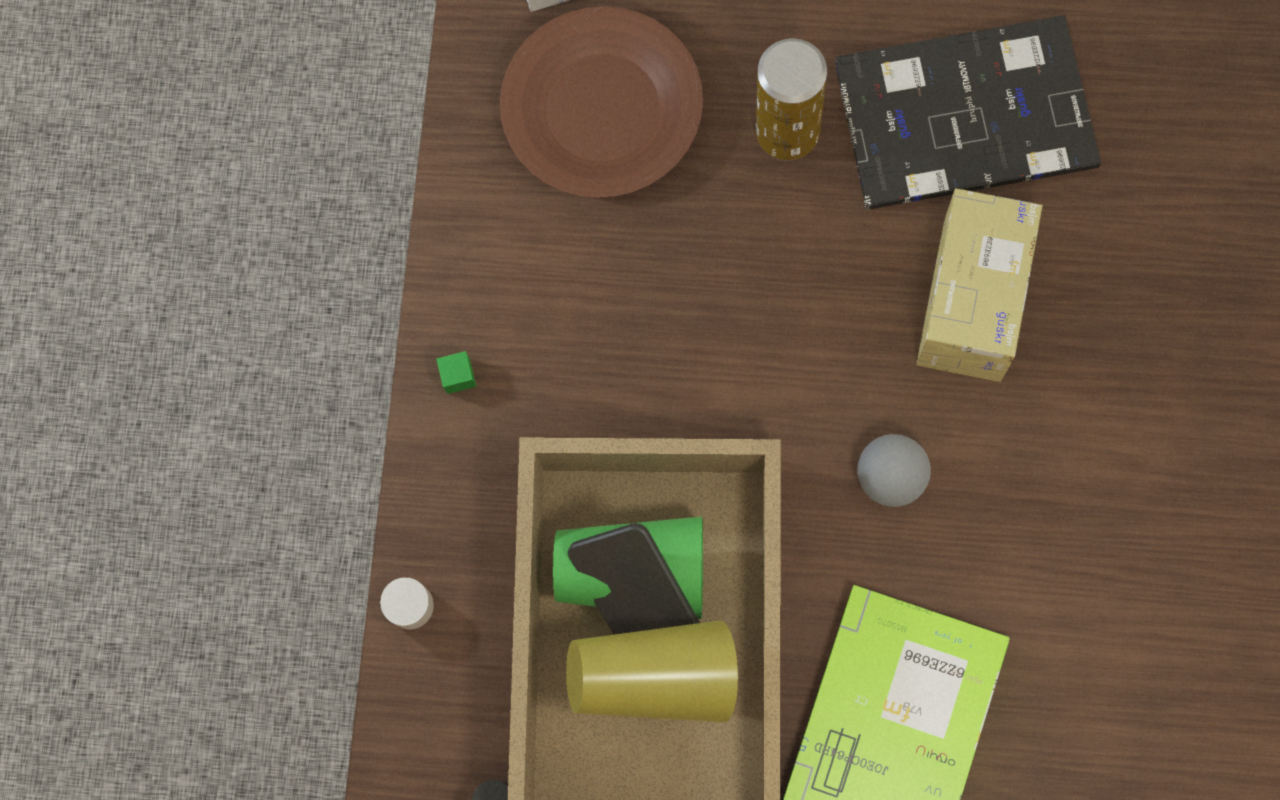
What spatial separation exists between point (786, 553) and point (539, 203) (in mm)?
357

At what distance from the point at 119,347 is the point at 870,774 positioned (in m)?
1.378

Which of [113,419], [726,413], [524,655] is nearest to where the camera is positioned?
[524,655]

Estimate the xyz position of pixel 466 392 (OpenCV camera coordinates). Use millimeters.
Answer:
(-141, -6, 1562)

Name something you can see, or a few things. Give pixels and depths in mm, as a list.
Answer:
- cylinder (407, 603): 1497 mm
- can (790, 98): 1466 mm

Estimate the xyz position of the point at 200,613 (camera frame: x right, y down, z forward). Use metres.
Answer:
(-0.548, 0.266, 2.392)

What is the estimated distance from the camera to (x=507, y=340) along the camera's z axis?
5.152ft

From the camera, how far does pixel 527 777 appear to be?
1.435 meters

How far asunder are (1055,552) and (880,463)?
162mm

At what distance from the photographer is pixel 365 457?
2427 mm

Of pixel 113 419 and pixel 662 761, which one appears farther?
pixel 113 419

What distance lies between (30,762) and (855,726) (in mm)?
1300

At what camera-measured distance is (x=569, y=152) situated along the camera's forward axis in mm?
1601

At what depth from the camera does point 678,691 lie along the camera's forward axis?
4.520ft

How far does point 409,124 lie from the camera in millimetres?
2528

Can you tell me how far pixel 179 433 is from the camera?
8.026 ft

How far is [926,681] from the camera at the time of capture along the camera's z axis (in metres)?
1.461

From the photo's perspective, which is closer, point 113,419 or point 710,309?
point 710,309
